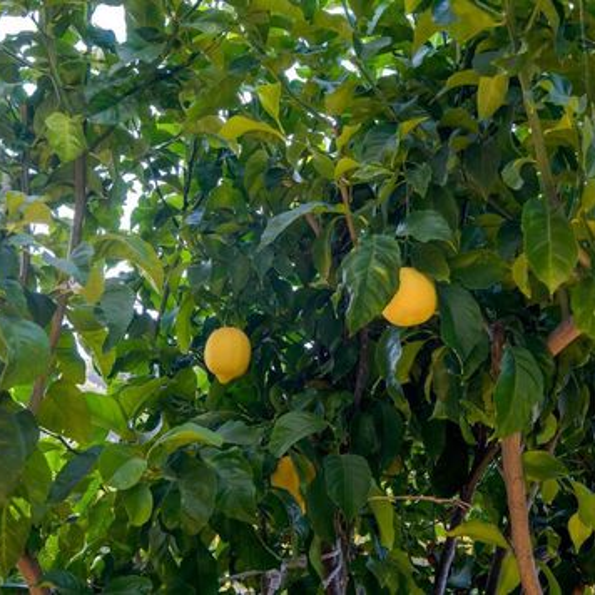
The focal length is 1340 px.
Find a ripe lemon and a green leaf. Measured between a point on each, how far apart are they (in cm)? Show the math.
Ripe lemon: at (411, 300), depth: about 161.6 cm
Green leaf: at (370, 278), depth: about 151.4 cm
Gap in the image plane: about 5.5 cm
Depth gap = 161.6 - 151.4 = 10.2 cm
Distance = sqrt(gap in the image plane^2 + depth gap^2) = sqrt(5.5^2 + 10.2^2) = 11.6 cm
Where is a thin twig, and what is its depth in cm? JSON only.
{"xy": [66, 294], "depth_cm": 159.3}
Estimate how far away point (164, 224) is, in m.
2.111
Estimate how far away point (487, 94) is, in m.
1.594
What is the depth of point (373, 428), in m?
1.796
